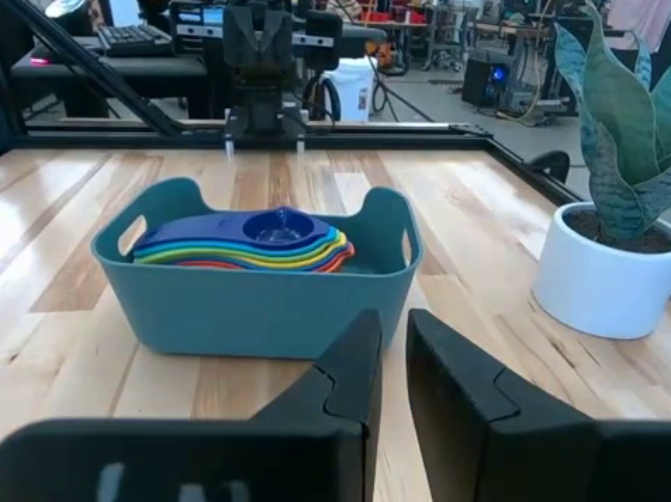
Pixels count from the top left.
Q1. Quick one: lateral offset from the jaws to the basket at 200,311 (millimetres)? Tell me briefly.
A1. For the basket at 200,311: 103 millimetres to the left.

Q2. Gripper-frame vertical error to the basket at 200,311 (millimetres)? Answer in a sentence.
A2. In the gripper's own frame, the vertical correction needed to align with the basket at 200,311 is 77 millimetres down.

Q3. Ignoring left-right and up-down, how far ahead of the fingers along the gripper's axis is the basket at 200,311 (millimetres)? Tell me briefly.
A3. Roughly 153 millimetres.

